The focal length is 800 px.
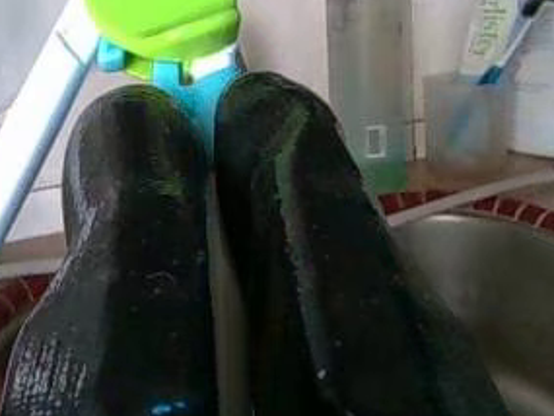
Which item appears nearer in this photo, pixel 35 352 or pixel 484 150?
pixel 35 352

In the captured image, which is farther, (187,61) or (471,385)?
(187,61)

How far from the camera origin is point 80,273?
0.066 meters

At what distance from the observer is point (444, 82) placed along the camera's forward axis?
0.695 meters

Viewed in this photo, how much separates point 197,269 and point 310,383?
0.045 ft

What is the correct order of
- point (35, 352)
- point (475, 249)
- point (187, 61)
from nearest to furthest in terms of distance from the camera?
point (35, 352), point (187, 61), point (475, 249)

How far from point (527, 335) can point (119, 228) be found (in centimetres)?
59.6

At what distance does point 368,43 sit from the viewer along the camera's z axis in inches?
24.59

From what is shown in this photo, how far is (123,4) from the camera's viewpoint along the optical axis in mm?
113

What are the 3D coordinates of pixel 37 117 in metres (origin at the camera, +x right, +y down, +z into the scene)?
(-0.034, -0.013, 0.108)

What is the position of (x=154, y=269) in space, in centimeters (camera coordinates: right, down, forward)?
(-1.0, 0.5, 6.6)

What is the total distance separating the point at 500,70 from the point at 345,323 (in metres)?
0.651

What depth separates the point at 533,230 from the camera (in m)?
0.612

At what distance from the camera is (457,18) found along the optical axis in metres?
0.721

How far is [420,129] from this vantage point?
2.371 ft

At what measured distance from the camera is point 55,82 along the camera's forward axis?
111 millimetres

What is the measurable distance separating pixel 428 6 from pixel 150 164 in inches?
26.18

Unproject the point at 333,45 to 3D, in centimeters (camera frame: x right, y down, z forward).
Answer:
(4.5, -13.2, 63.7)

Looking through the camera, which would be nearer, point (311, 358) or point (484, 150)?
point (311, 358)

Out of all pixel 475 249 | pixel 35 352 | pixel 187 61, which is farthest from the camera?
pixel 475 249

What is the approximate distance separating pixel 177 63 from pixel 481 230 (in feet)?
1.797

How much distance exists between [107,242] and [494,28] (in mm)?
671

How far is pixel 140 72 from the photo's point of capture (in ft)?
0.378
